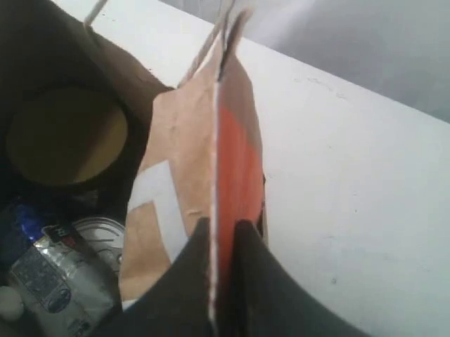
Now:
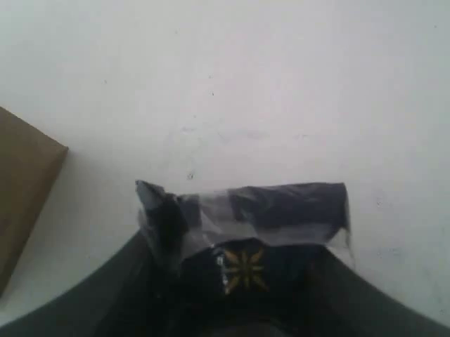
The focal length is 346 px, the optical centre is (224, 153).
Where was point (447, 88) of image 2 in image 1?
out of view
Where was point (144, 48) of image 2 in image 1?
[301, 154]
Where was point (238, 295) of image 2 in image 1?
out of view
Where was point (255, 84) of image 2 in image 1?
[389, 209]
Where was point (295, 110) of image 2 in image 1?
[421, 242]
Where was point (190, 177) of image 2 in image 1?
[334, 282]
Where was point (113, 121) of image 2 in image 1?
[273, 215]
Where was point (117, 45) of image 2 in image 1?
[279, 146]
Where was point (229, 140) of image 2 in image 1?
[366, 256]
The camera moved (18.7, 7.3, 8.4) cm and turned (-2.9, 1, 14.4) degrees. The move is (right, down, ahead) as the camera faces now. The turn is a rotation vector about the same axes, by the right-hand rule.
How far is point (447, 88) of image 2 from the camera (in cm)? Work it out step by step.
In image 1: out of view, so can't triangulate
Depth by eye ≈ 39.1 cm
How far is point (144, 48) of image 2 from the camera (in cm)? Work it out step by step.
In image 1: (301, 154)
Lens distortion: small
With the camera's turn undone = (301, 154) rotated by (2.9, -1, -14.4) degrees = (291, 118)
Shift in x = 291 - 144 = 147 px
Pixels from centre = 291 - 224 = 67 px
Depth = (focal length × move right - pixels from centre × move ahead) / shift = (346 × 18.7 - 67 × 8.4) / 147 = (6470.2 - 562.8) / 147 = 5907.4 / 147 = 40.2 cm
